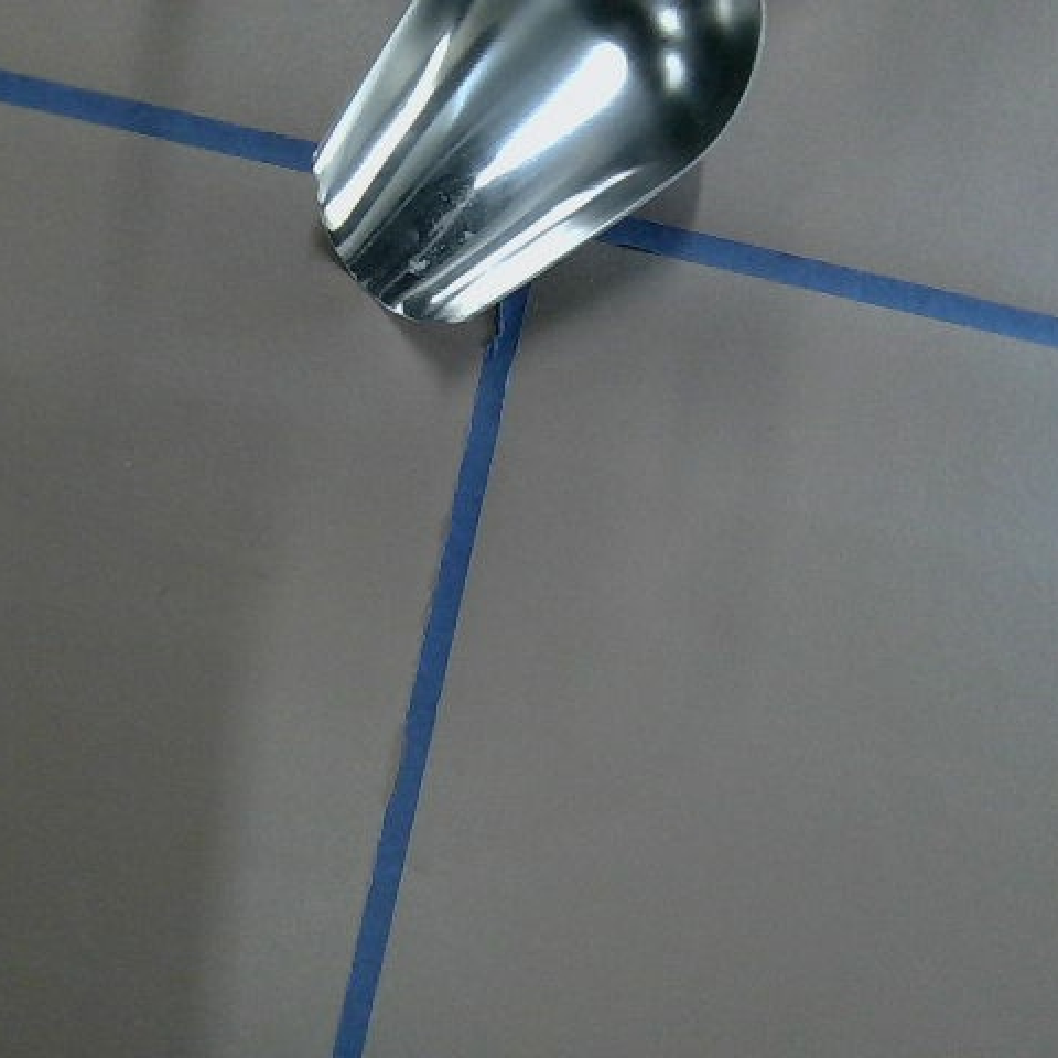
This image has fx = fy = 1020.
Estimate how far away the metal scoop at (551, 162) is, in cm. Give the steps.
Actual size ≈ 11.9 cm
Edges: (314, 162), (697, 162)
Size in the image = 697 − 314 = 383 px
Distance from the camera = focal length × actual size ÷ size in the image = 1020 × 11.9 ÷ 383 = 31.7 cm
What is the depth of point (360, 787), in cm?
35.0
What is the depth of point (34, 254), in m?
0.332
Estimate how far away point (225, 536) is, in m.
0.342
